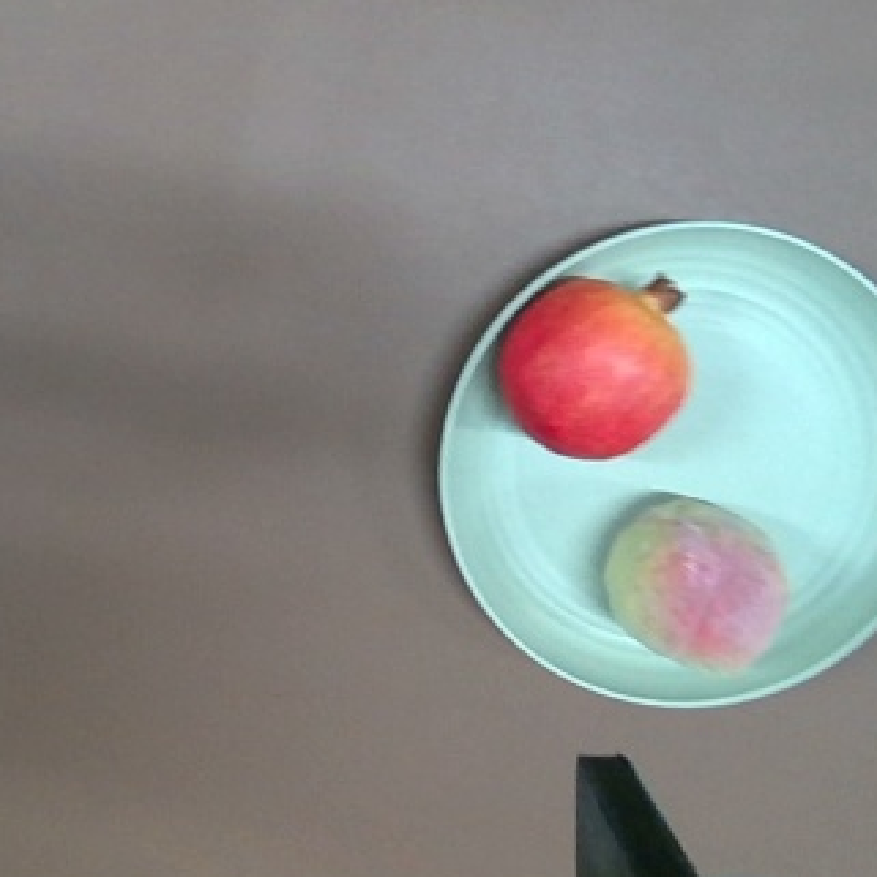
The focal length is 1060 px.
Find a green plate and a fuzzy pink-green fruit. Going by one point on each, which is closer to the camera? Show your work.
Green plate: pixel (810, 427), depth ≈ 48.6 cm
Fuzzy pink-green fruit: pixel (695, 577), depth ≈ 44.0 cm
Compare the depths: 44.0 < 48.6
Closer: fuzzy pink-green fruit
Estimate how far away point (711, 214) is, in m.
0.477
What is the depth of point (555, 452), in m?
0.456
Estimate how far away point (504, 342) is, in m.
0.461
